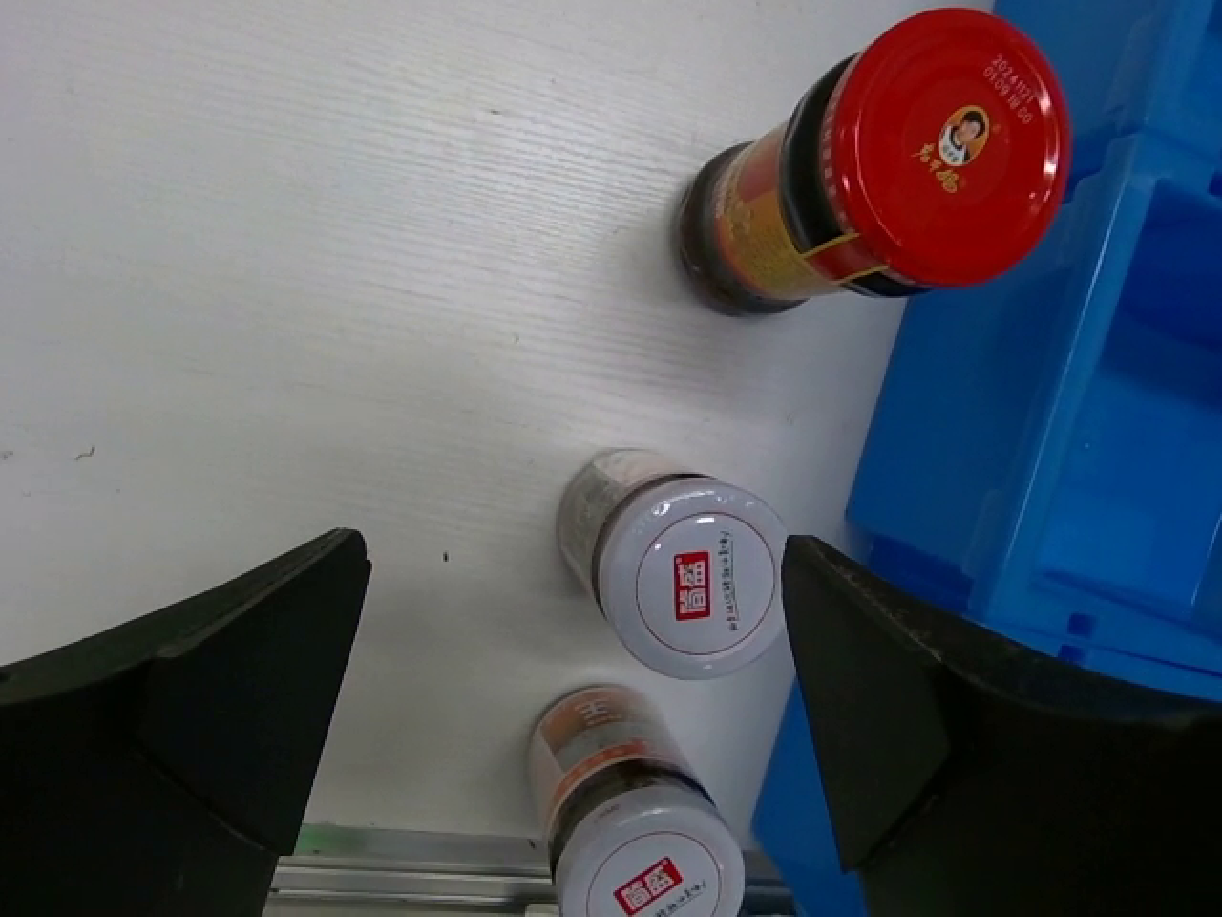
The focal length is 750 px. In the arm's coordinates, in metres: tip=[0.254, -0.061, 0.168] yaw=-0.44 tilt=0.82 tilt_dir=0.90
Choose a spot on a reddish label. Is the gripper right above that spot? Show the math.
Reddish label: pixel (694, 606)
Going straight down, the gripper lands at: (492, 473)
Offset right in the image: about 0.050 m
Offset up in the image: about -0.032 m
Image right, in the arm's axes = (cos(yaw), sin(yaw)) = (cos(-0.44), sin(-0.44)) = (0.905, -0.426)
Image up, in the arm's axes = (-sin(yaw), cos(yaw)) = (0.426, 0.905)
Move = offset right * image right + offset up * image up = 0.050 * (0.905, -0.426) + (-0.032) * (0.426, 0.905) = (0.032, -0.050) m
New position = tip + move = (0.254, -0.061) + (0.032, -0.050) = (0.286, -0.111) m
Distance to move = sqrt(0.032^2 + (-0.050)^2) = 0.059 m
Lined up (within 0.02 m)? 0.059 >= 0.02, so no
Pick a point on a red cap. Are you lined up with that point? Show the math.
Red cap: pixel (948, 142)
Going straight down, the gripper lands at: (492, 473)
Offset right in the image: about 0.096 m
Offset up in the image: about 0.092 m
Image right, in the arm's axes = (cos(yaw), sin(yaw)) = (cos(-0.44), sin(-0.44)) = (0.905, -0.426)
Image up, in the arm's axes = (-sin(yaw), cos(yaw)) = (0.426, 0.905)
Move = offset right * image right + offset up * image up = 0.096 * (0.905, -0.426) + 0.092 * (0.426, 0.905) = (0.126, 0.042) m
New position = tip + move = (0.254, -0.061) + (0.126, 0.042) = (0.380, -0.019) m
Distance to move = sqrt(0.126^2 + 0.042^2) = 0.133 m
Lined up (within 0.02 m)? 0.133 >= 0.02, so no
